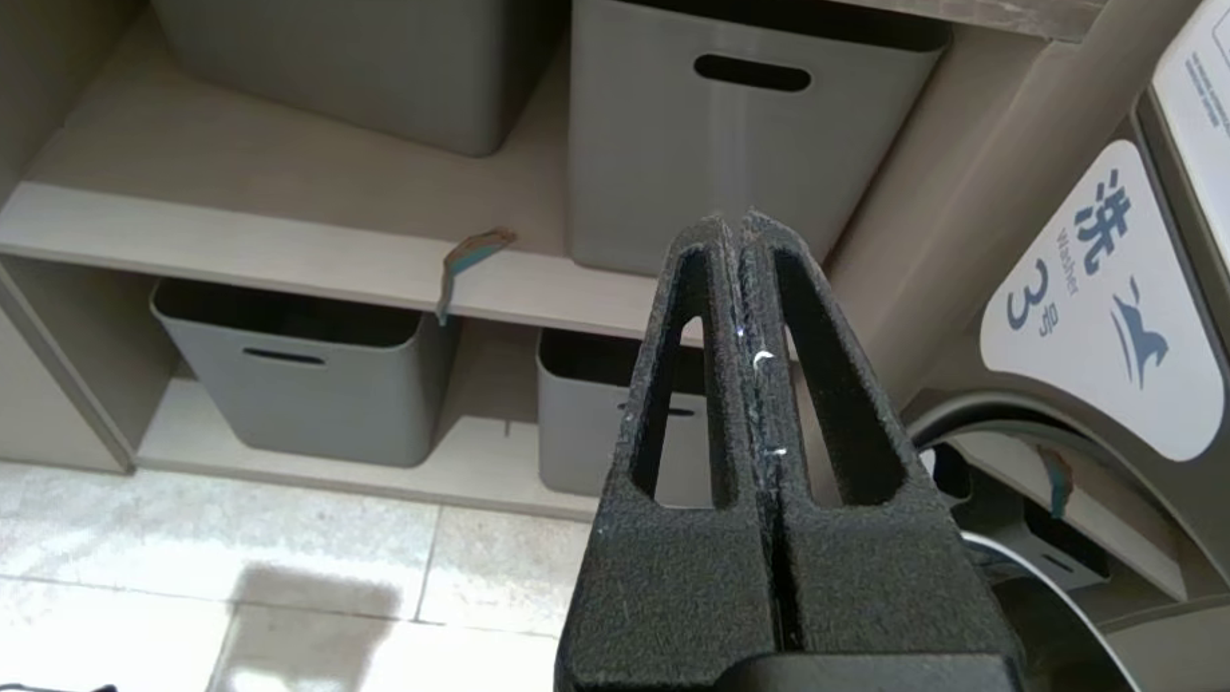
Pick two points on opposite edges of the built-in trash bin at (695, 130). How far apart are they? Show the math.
True size ~ 23.0 cm
Edge pixels: (570, 110), (879, 160)
Apparent size = sqrt((879 - 570)**2 + (160 - 110)**2) = 313 px
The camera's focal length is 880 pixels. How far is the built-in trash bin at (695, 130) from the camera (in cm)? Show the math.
Distance from the camera = focal length * true size / apparent size = 880 * 23.0 / 313 = 64.7 cm
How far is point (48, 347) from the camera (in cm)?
82.6
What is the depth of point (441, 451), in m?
1.104
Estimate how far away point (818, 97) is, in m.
0.598
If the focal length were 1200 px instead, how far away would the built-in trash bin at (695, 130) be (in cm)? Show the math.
Distance from the camera = focal length * true size / apparent size = 1200 * 23.0 / 313 = 88.2 cm
